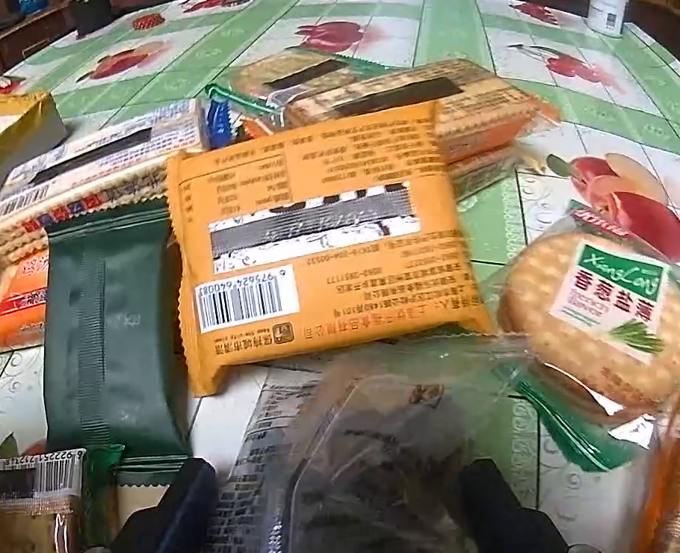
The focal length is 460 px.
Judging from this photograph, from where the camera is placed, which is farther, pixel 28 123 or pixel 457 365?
pixel 28 123

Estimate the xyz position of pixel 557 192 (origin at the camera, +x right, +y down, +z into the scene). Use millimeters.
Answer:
(103, -43, 202)

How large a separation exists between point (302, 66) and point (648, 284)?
227 mm

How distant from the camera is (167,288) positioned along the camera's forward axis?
140 millimetres

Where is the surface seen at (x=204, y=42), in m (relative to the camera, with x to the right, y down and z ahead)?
(-0.123, -0.222, 0.377)

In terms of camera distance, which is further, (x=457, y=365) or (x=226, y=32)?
(x=226, y=32)

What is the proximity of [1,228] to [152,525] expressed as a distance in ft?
0.465

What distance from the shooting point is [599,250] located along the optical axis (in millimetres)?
151

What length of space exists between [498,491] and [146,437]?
0.317 ft

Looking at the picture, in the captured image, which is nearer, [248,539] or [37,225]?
[248,539]

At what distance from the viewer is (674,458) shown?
0.309 ft

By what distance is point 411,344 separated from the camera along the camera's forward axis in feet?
0.412

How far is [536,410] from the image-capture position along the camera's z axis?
0.420 feet

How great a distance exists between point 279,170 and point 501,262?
92mm

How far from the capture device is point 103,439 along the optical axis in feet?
0.386

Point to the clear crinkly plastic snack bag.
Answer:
(362, 489)

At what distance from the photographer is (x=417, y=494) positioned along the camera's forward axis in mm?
95

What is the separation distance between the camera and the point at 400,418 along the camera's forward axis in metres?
0.106
